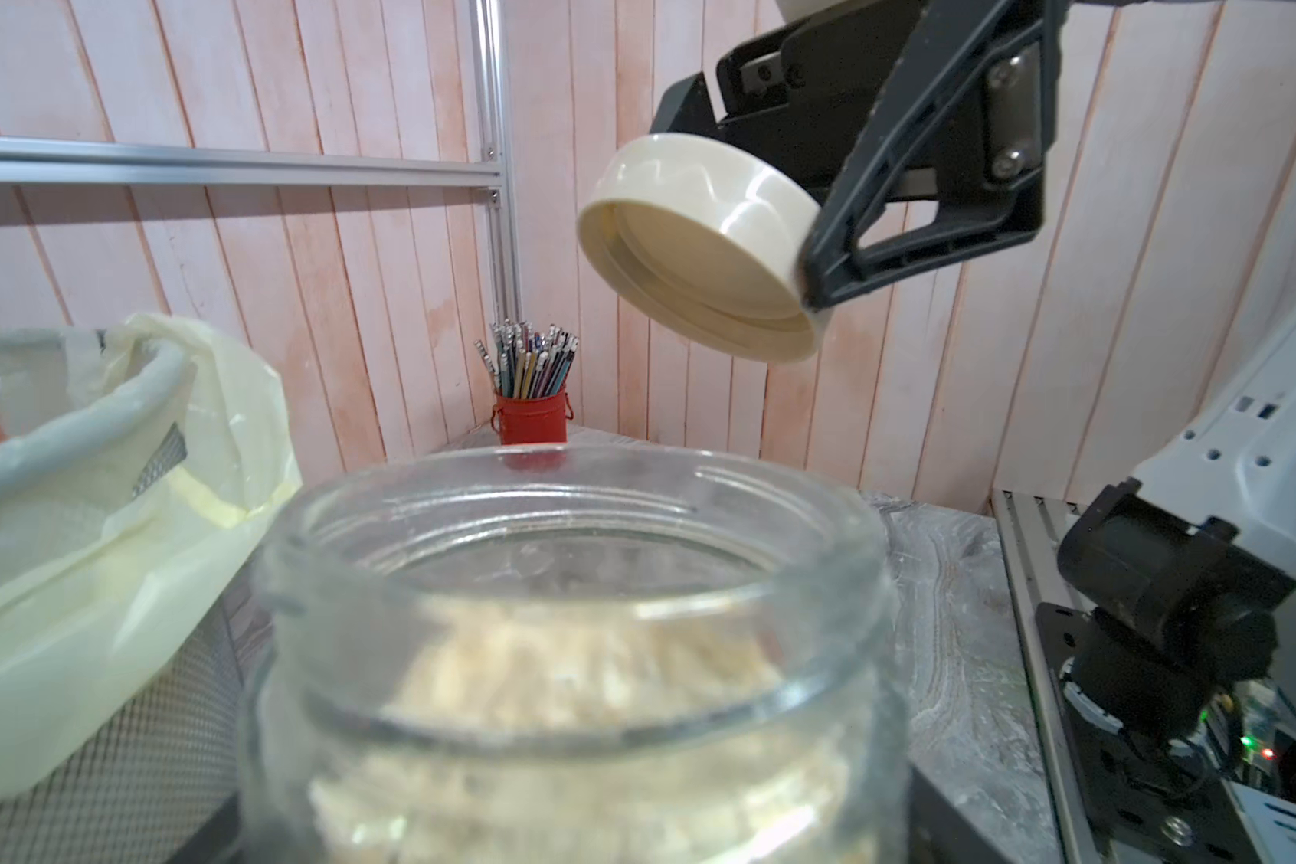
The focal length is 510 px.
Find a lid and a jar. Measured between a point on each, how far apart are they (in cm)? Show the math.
Lid: at (692, 220), depth: about 13.2 cm
Jar: at (615, 674), depth: about 5.0 cm
Offset in the image plane: about 7.4 cm
Depth offset = 13.2 - 5.0 = 8.2 cm
Distance = sqrt(offset in the image plane^2 + depth offset^2) = sqrt(7.4^2 + 8.2^2) = 11.0 cm
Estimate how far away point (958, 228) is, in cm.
13.7
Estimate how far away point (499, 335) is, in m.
0.646
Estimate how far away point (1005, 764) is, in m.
0.330
